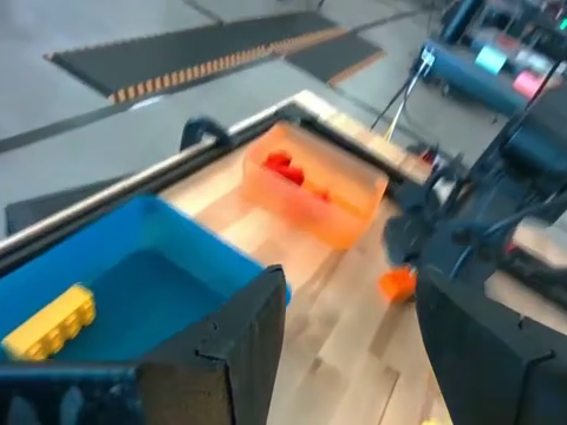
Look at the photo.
Query: Is the spot at pixel (89, 40) or the spot at pixel (461, 41) the nearer one?
Result: the spot at pixel (461, 41)
Query: From the camera's viewpoint, is the spot at pixel (307, 360) closer in than the spot at pixel (206, 220)? Reply YES or NO.
Result: YES
Query: The spot at pixel (255, 313) closer than 50 millimetres to the lens? Reply YES or NO.
Result: NO
Query: which one is more distant the spot at pixel (139, 189) or the spot at pixel (100, 112)
Result: the spot at pixel (100, 112)
Query: So how far is the spot at pixel (100, 112) from the spot at pixel (89, 40), in mm? Roughly is fine.
Result: approximately 741 millimetres
Query: Find the distance between the spot at pixel (206, 220) and the spot at pixel (139, 189). (in mm) Roughly is fine.
Result: approximately 86 millimetres
Query: I'm wondering how far the spot at pixel (307, 360) is from the spot at pixel (255, 313). (in mm) Roughly is fine.
Result: approximately 345 millimetres
